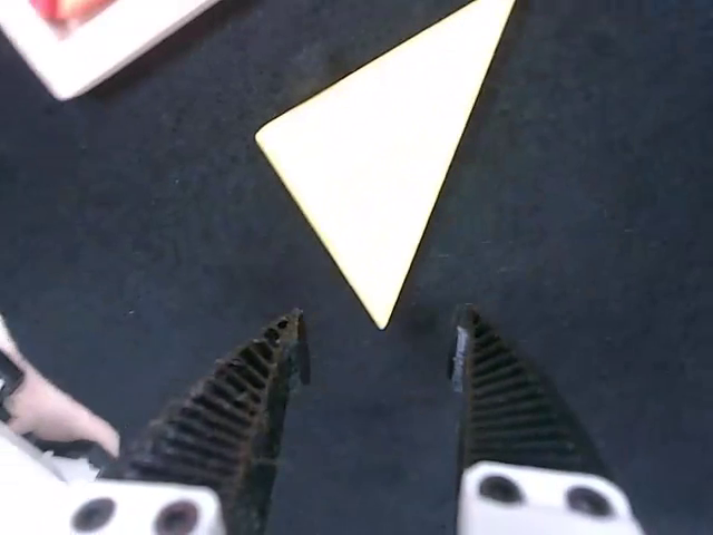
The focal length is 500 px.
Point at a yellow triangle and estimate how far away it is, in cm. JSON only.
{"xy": [390, 190], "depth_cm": 14.1}
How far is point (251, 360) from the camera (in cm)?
11.1
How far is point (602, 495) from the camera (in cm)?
7.3
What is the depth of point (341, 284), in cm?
16.1
